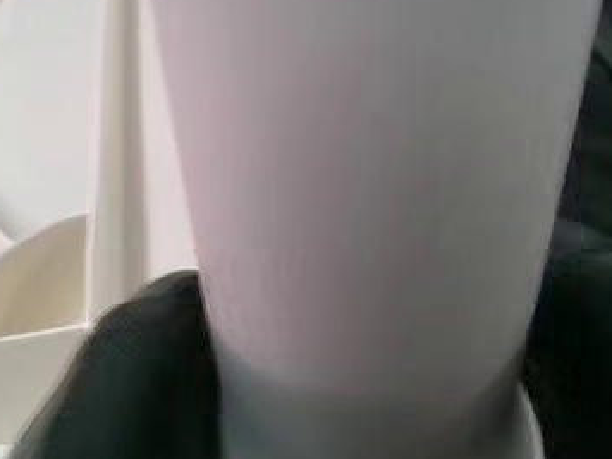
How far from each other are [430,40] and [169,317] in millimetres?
42

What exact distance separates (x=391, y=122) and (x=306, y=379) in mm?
26

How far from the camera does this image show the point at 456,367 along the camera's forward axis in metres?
0.064

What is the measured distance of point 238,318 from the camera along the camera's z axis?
65mm

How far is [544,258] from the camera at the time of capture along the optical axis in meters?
0.066

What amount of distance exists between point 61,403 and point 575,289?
0.168 ft

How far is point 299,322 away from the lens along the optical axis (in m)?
0.061

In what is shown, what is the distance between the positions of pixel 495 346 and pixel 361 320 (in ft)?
0.049

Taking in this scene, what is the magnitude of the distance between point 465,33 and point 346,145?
0.039ft

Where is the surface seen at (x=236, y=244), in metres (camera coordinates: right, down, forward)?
(-0.006, 0.001, 0.060)

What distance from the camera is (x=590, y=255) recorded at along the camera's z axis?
2.84 inches

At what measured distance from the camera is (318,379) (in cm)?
6.4

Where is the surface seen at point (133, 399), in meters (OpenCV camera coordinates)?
(-0.016, 0.016, 0.066)

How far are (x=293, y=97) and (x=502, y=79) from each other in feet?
0.053

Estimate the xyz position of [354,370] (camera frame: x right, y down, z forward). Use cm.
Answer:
(0.4, 1.3, 6.2)

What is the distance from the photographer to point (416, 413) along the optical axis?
67 mm

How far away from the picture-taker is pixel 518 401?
7.6 cm

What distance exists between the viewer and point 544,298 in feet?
0.234
